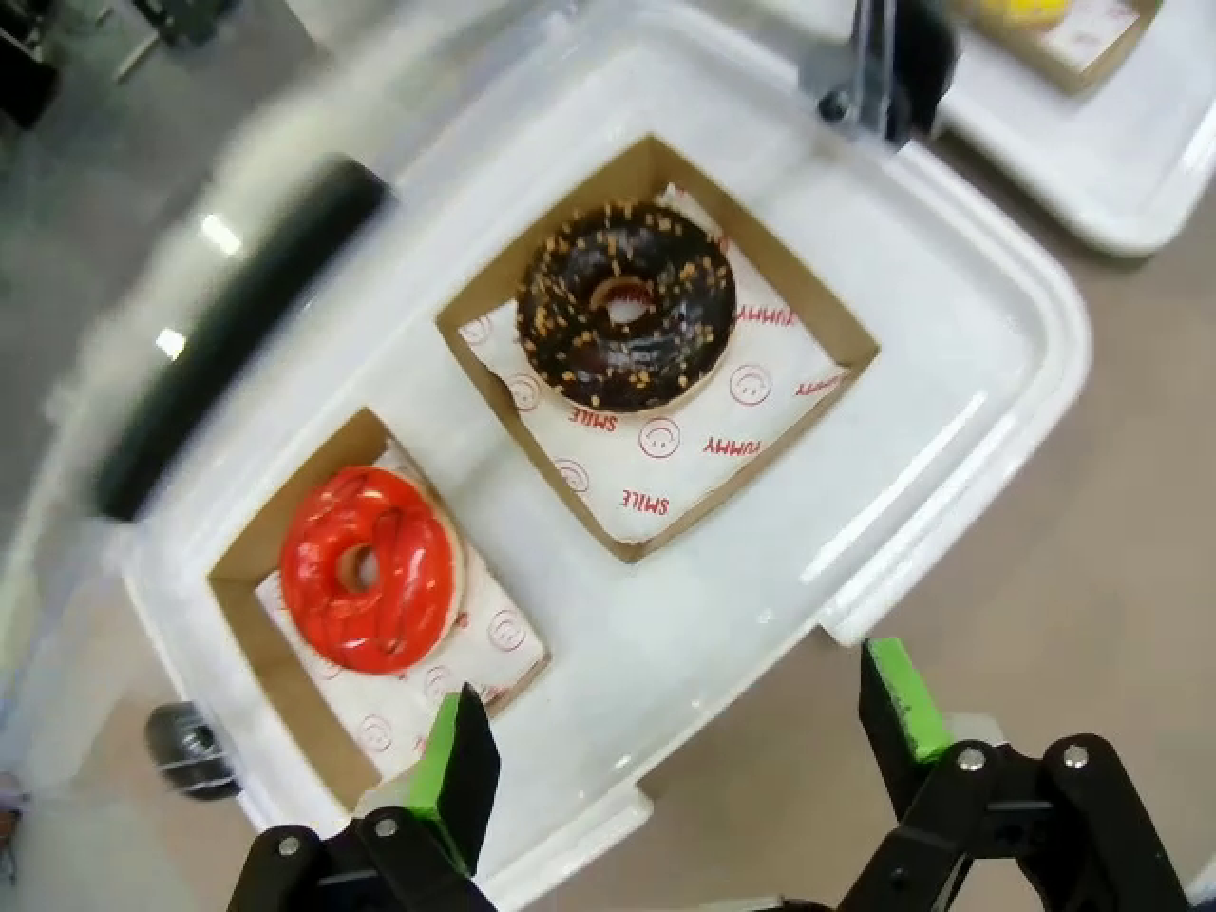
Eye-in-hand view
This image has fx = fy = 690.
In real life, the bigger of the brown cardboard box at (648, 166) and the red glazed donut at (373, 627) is the brown cardboard box.
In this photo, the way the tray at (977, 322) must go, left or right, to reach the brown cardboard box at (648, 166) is left.
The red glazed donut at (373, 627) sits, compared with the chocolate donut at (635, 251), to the left in the photo.
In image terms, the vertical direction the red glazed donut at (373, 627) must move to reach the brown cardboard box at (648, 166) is up.
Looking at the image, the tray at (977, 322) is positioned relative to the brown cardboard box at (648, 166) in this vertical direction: down.
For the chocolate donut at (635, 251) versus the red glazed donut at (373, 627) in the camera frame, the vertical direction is up.
